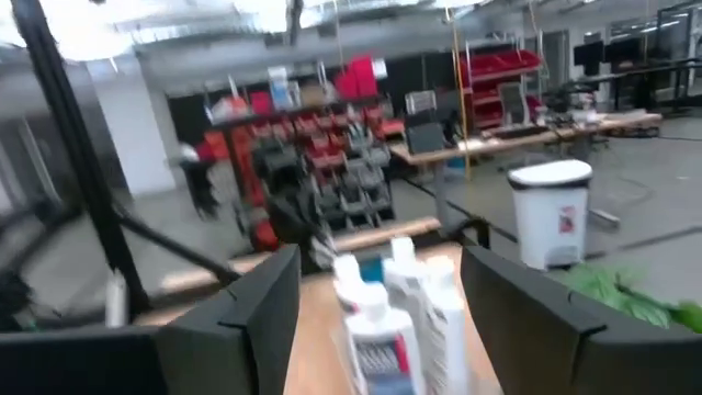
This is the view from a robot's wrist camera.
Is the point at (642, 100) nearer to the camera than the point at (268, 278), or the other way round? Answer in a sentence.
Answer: Measured from the camera, the closer of the point at (268, 278) and the point at (642, 100) is the point at (268, 278).
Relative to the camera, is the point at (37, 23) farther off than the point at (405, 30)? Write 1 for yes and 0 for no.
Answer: 0
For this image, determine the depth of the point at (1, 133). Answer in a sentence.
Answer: In this image, the depth of the point at (1, 133) is roughly 3.88 m.
